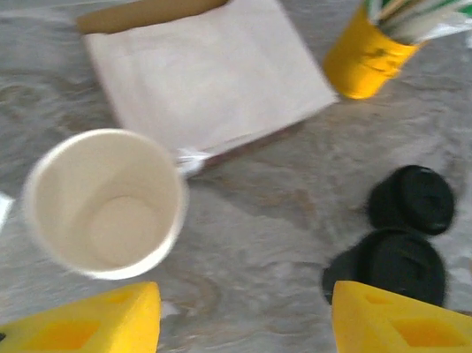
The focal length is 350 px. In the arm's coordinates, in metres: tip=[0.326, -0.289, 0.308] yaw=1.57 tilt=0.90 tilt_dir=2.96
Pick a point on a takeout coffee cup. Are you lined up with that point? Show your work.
Takeout coffee cup: at (104, 203)
Where the gripper would land if lowered straight down: (183, 322)
Gap right in the image ≈ -0.079 m
Gap up in the image ≈ 0.093 m
Image right, in the arm's axes = (cos(yaw), sin(yaw)) = (cos(1.57), sin(1.57)) = (0.001, 1.000)
Image up, in the arm's axes = (-sin(yaw), cos(yaw)) = (-1.000, 0.001)
Move = gap right * image right + gap up * image up = -0.079 * (0.001, 1.000) + 0.093 * (-1.000, 0.001) = (-0.093, -0.079) m
Target = tip + move = (0.326, -0.289) + (-0.093, -0.079) = (0.233, -0.368) m
Distance to move = sqrt((-0.093)^2 + (-0.079)^2) = 0.122 m
Lined up (within 0.02 m)? 0.122 >= 0.02, so no
